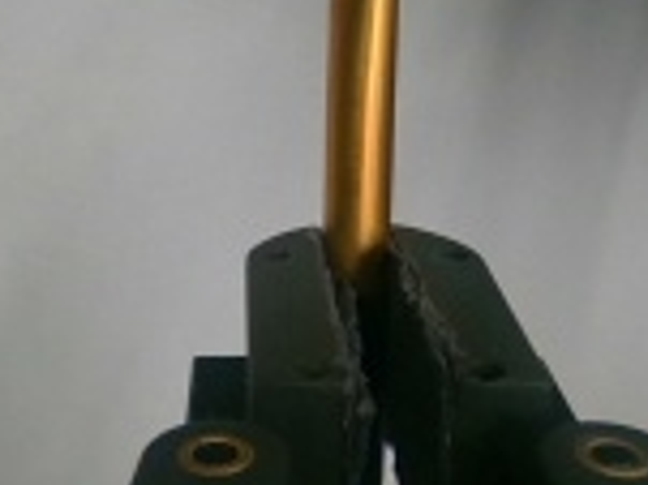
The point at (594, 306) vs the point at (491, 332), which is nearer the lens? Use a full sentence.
Depth-wise, of the point at (594, 306) and the point at (491, 332), the nearer is the point at (491, 332).
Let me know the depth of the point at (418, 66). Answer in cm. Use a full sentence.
The range from the camera to the point at (418, 66) is 26.9 cm.
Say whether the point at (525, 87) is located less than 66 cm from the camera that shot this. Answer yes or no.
Yes.
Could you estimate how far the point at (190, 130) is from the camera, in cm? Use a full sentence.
The distance between the lens and the point at (190, 130) is 24.2 cm.
